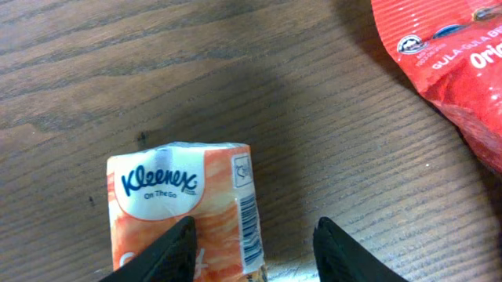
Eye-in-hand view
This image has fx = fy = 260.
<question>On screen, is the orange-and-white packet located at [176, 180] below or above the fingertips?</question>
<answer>Above.</answer>
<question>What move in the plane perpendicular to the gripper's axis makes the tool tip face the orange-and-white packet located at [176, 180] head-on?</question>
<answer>Left: 2.6 centimetres, up: 2.1 centimetres.</answer>
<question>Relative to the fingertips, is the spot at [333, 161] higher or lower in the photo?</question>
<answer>Higher.</answer>
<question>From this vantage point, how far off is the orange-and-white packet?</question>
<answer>Approximately 8.9 centimetres.</answer>
